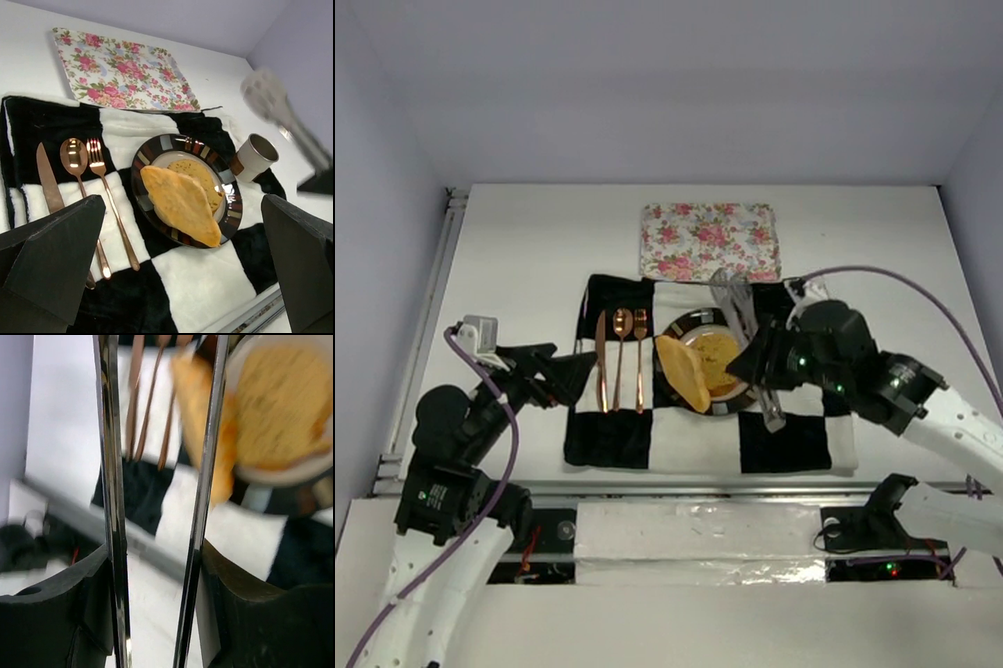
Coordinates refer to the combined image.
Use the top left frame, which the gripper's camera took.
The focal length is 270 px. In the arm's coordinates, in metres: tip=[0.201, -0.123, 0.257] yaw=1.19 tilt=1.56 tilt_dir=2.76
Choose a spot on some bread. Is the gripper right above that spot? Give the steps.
Bread: pixel (179, 204)
Going straight down, the gripper lands at: (83, 297)
Gap right in the image ≈ 0.094 m
Gap up in the image ≈ 0.127 m
Image right, in the arm's axes = (cos(yaw), sin(yaw)) = (cos(1.19), sin(1.19)) = (0.372, 0.928)
Image up, in the arm's axes = (-sin(yaw), cos(yaw)) = (-0.928, 0.372)
Move = gap right × image right + gap up × image up = 0.094 × (0.372, 0.928) + 0.127 × (-0.928, 0.372) = (-0.083, 0.134) m
Goal = tip + move = (0.201, -0.123) + (-0.083, 0.134) = (0.118, 0.011) m
Distance to move = √((-0.083)² + 0.134²) = 0.158 m
Lined up (within 0.02 m)? 0.158 ≥ 0.02, so no
